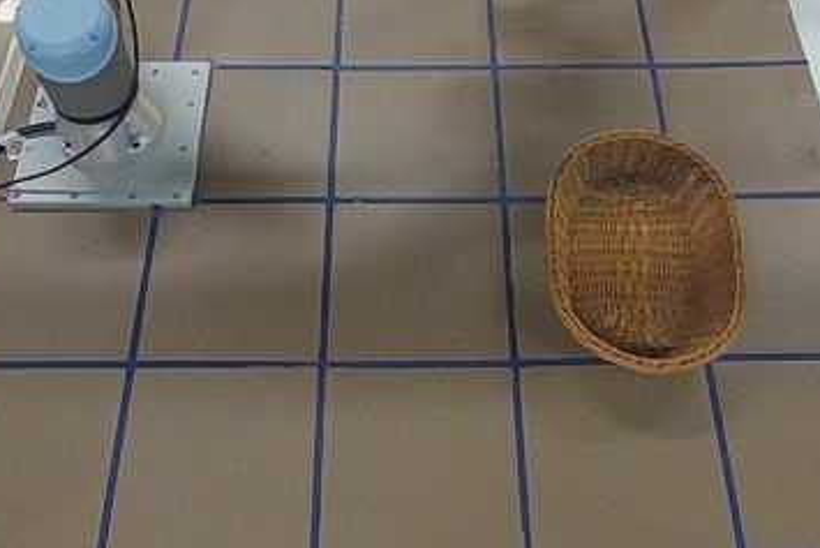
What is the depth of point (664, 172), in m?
1.164
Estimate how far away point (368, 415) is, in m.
1.030
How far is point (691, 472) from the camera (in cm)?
99.1
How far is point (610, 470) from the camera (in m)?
0.996
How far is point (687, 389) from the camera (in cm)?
103.9
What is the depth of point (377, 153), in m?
1.218
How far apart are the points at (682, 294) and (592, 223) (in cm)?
14.8
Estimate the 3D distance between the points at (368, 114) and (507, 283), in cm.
33.7
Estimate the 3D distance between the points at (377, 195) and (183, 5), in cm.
47.9
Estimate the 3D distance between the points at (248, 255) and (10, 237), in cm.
32.4
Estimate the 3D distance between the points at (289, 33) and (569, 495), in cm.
80.6
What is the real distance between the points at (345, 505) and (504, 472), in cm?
18.8
